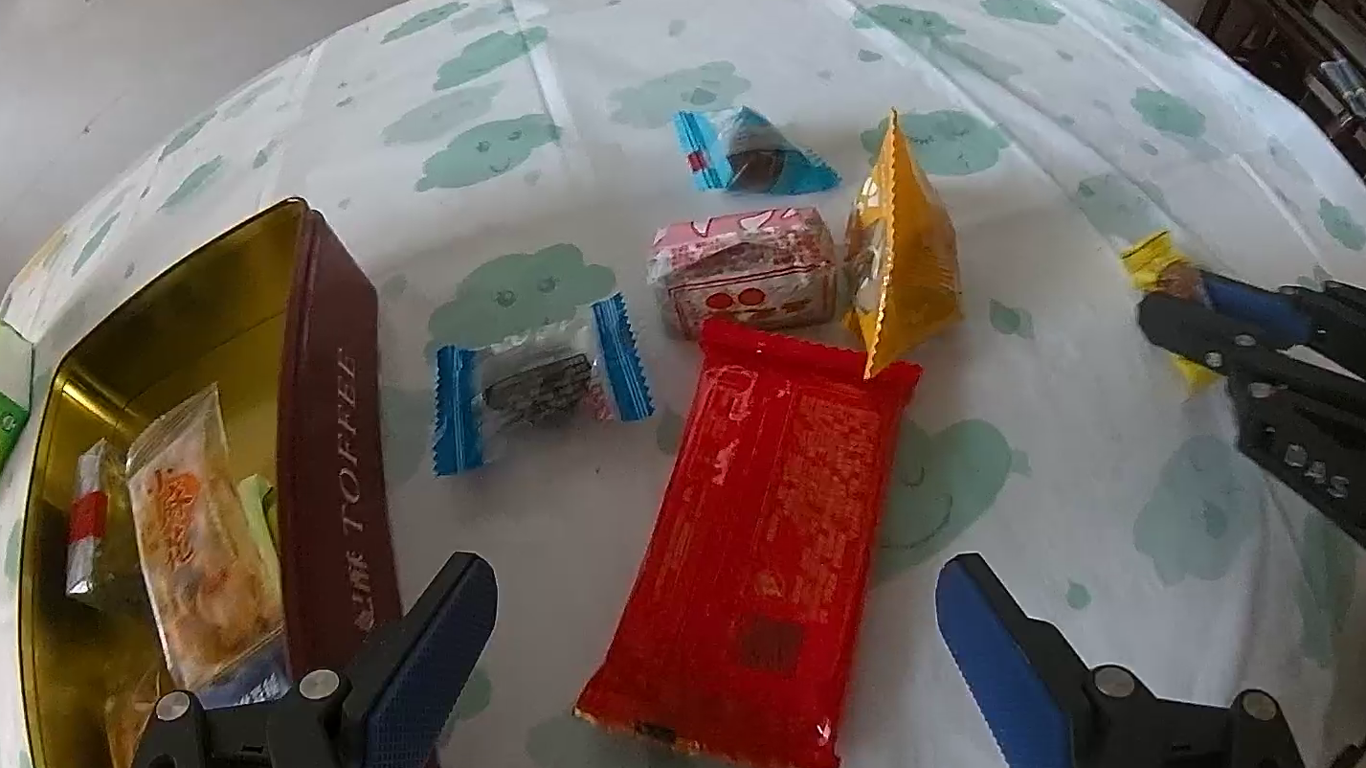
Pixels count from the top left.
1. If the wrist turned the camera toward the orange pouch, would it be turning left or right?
right
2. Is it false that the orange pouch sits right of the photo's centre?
no
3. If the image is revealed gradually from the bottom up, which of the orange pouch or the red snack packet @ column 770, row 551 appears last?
the orange pouch
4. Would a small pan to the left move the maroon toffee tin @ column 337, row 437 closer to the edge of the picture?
no
